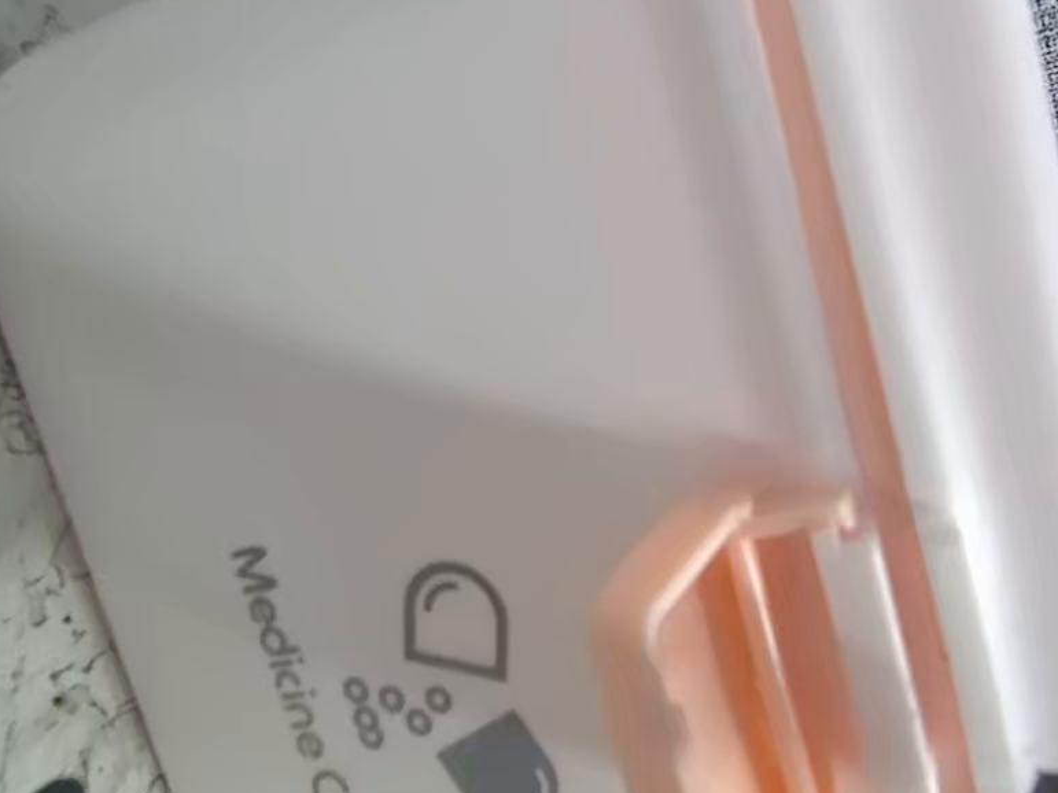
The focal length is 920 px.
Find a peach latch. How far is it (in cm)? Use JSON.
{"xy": [770, 749], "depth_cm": 10.9}
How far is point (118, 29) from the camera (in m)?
0.132
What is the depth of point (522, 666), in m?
0.124
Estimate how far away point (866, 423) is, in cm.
10.5
